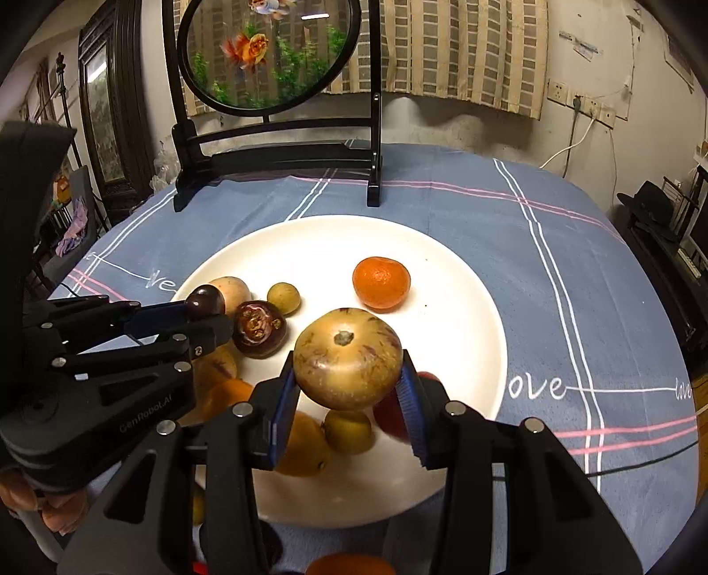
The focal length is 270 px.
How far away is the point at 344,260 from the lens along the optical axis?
0.825 ft

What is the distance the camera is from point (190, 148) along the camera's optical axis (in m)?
0.387

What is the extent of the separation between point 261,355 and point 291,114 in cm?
105.3

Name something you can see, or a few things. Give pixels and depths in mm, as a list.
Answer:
- blue-clothed tabletop (575, 274): 224 mm
- larger round tan-yellow fruit (348, 357): 96 mm

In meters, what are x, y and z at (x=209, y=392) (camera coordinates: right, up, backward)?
(-0.082, -0.060, -0.136)

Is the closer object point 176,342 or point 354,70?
point 176,342

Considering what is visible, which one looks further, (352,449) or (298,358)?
(352,449)

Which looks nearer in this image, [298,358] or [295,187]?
[298,358]

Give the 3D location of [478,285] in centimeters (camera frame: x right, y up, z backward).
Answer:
(9.7, 0.3, -19.1)

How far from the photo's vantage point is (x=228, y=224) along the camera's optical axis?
32.0 cm

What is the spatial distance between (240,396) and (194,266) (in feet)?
0.647

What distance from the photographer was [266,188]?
39.3 centimetres

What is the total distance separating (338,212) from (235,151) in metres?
0.237

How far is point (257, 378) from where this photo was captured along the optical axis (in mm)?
178

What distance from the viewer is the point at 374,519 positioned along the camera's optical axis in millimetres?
92

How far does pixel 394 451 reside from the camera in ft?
0.454

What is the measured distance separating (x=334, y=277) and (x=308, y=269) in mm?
27

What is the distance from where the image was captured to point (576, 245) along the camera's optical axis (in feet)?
0.843
